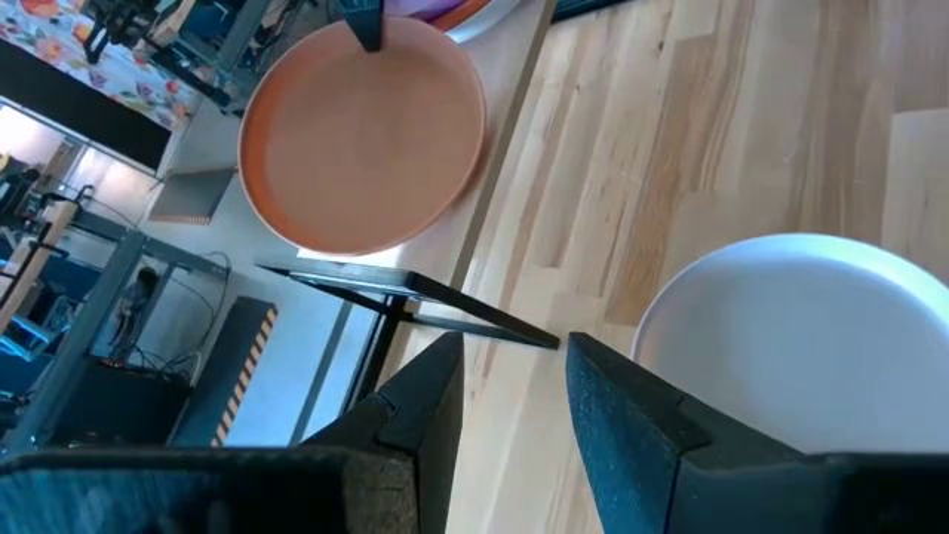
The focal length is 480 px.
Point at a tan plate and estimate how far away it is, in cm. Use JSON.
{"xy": [364, 125], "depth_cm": 37.2}
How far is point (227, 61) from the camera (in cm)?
301.4
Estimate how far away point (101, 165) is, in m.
4.545
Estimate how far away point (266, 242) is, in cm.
280.9
